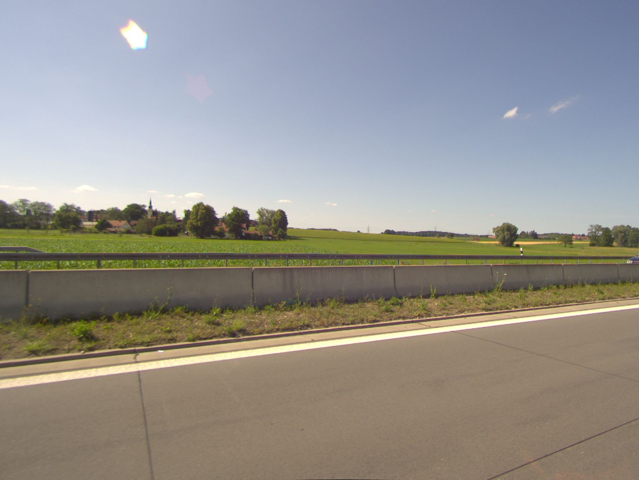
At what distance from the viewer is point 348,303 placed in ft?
26.8

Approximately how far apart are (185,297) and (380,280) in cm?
437

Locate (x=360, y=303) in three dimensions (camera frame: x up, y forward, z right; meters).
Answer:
(-1.28, 8.20, 0.87)

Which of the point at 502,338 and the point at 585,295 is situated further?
the point at 585,295

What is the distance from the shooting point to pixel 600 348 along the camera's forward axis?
216 inches

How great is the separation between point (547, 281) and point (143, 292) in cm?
1145

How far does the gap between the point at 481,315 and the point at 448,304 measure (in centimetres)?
80

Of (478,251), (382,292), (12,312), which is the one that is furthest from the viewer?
(478,251)

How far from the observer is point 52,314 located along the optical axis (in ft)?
20.5

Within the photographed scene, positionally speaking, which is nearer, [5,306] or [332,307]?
[5,306]

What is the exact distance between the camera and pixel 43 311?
20.7ft

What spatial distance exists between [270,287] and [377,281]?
266cm

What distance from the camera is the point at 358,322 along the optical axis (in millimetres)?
7314

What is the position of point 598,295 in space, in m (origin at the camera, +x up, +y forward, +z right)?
(-1.60, 11.25, 8.37)

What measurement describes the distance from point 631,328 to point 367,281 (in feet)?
16.9

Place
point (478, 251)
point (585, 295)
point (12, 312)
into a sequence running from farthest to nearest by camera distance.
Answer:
point (478, 251) > point (585, 295) > point (12, 312)

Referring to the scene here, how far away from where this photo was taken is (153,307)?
690 centimetres

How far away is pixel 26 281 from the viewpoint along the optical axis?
6339 mm

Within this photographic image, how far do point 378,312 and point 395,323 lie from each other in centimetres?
60

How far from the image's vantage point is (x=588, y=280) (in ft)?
42.4

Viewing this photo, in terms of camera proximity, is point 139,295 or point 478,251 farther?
point 478,251

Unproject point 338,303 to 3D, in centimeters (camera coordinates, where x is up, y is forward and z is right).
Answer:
(-127, 810, 41)

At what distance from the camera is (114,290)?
22.4ft
